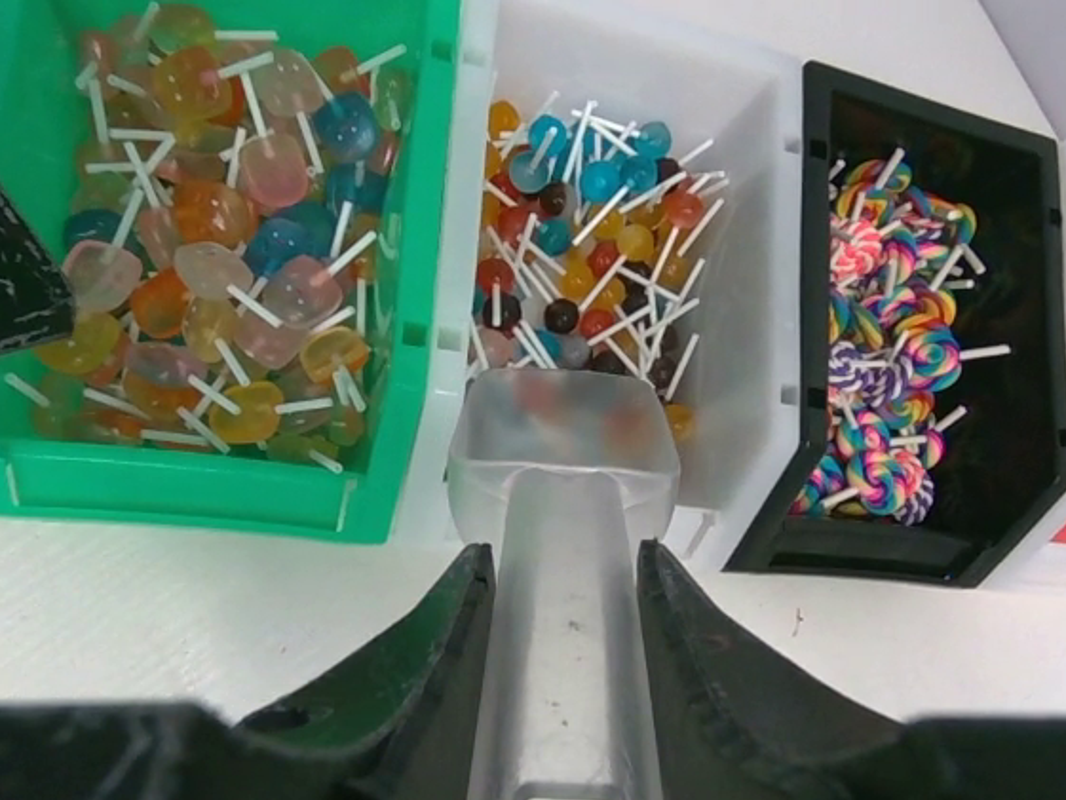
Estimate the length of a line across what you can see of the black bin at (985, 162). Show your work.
True span ≈ 18.1 cm
Opposite edges: (891, 579), (963, 113)
Span in pixels = √((963 − 891)² + (579 − 113)²) = 472 px
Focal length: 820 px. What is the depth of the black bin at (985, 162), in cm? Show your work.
Distance from the camera = focal length × true span / span in pixels = 820 × 18.1 / 472 = 31.4 cm
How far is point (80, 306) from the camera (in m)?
0.238
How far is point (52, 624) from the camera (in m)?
0.253
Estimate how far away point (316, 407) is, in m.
0.250
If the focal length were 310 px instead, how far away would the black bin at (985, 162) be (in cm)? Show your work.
Distance from the camera = focal length × true span / span in pixels = 310 × 18.1 / 472 = 11.9 cm
